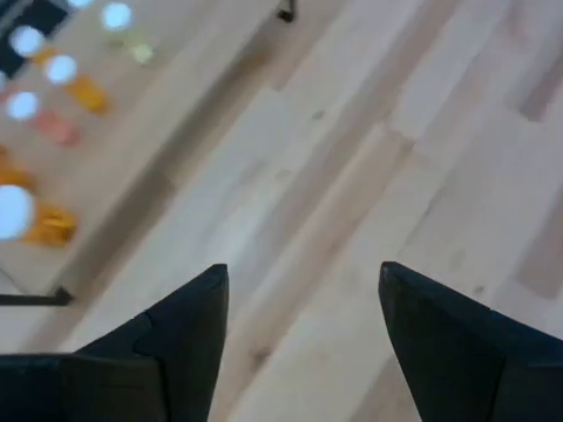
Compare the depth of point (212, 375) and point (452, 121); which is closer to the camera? point (212, 375)
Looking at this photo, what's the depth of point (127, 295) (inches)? 15.1
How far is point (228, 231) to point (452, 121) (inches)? 10.1
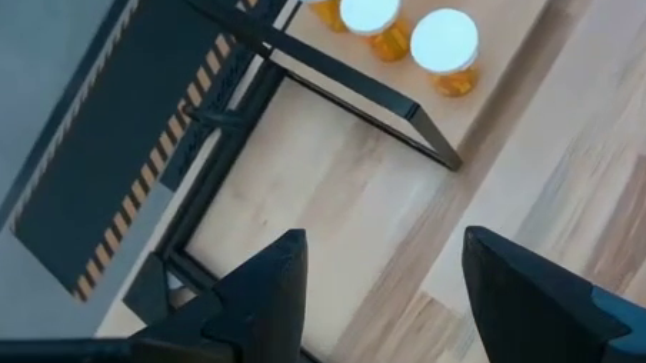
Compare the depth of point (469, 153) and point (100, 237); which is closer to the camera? point (469, 153)
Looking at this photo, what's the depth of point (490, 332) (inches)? 3.5
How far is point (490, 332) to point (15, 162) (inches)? 86.3
